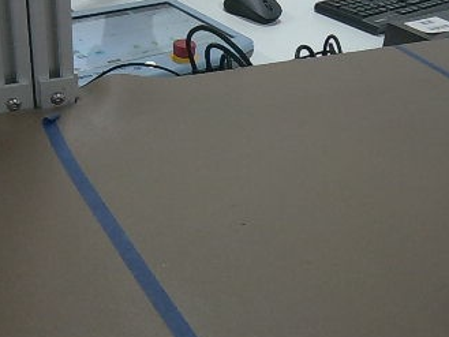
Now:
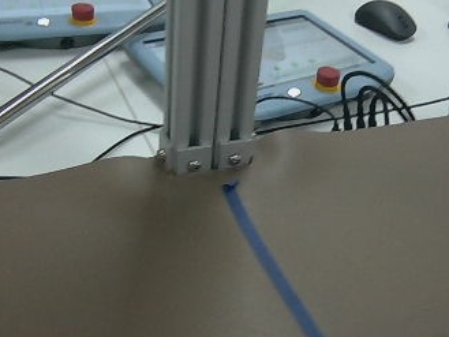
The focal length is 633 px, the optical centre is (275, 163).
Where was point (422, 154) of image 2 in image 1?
[251, 91]
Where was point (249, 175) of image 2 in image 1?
[72, 111]
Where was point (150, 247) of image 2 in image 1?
out of view
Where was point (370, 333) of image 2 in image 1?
[173, 226]
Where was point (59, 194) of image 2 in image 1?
out of view
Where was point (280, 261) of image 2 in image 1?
[92, 176]
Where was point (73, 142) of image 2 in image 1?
out of view
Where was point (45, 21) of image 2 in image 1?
out of view
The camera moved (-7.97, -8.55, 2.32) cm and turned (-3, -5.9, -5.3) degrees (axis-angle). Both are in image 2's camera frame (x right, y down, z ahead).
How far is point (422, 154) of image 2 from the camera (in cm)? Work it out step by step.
Match in image 1: (251, 91)
Lens distortion: small
With the camera's turn undone = (251, 91) rotated by (3, 5.9, 5.3) degrees = (325, 58)
Parallax in x = 325 - 422 = -97 px
Pixels from centre = 325 - 275 = 50 px
Depth = (focal length * move right - pixels from centre * move ahead) / parallax = (633 * (-7.97) - 50 * 2.32) / (-97) = (-5045.01 - 116) / (-97) = -5161.01 / (-97) = 53.2 cm
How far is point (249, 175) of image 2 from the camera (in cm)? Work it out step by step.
Match in image 1: (72, 111)
Lens distortion: small
With the camera's turn undone = (72, 111) rotated by (3, 5.9, 5.3) degrees = (148, 64)
Parallax in y = 64 - 175 = -111 px
Pixels from centre = 64 - 163 = -99 px
Depth = (focal length * move down - pixels from centre * move ahead) / parallax = (633 * (-8.55) - (-99) * 2.32) / (-111) = (-5412.15 - (-229.68)) / (-111) = -5182.47 / (-111) = 46.7 cm
